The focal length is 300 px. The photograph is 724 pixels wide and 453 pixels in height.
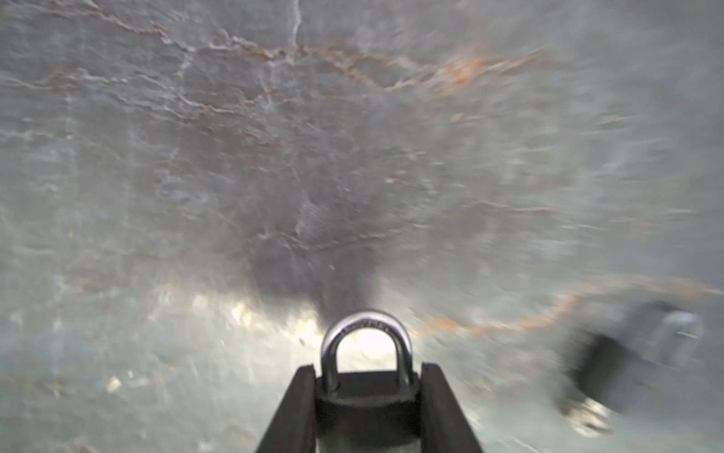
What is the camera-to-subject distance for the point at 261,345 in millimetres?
127

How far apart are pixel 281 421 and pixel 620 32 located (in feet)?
0.580

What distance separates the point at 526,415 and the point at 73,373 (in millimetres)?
202

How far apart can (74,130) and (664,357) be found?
28.4 cm

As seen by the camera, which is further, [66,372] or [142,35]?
[66,372]

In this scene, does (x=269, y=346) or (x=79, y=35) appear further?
(x=269, y=346)

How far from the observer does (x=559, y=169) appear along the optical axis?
131 mm

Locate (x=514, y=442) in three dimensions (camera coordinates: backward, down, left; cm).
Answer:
(-16.4, 10.5, -8.0)

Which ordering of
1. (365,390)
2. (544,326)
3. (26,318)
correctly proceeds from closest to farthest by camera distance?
(365,390), (26,318), (544,326)

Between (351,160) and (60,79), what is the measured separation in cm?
9.6

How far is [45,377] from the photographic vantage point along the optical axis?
116 millimetres

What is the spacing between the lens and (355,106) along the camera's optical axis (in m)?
0.110

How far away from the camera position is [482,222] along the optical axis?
13.0 cm

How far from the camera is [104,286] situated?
11.1 centimetres

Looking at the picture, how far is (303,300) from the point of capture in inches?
4.93

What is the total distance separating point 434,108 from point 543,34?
0.051 m

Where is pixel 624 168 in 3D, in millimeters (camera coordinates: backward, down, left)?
(-136, -25, -118)

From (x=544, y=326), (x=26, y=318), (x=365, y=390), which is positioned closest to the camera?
(x=365, y=390)

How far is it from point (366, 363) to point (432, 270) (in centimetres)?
4.8

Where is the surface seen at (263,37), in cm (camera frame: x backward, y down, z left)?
(-10.0, -6.0, 3.3)

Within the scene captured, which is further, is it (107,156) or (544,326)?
(544,326)

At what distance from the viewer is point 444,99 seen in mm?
115

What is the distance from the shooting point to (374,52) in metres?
0.107
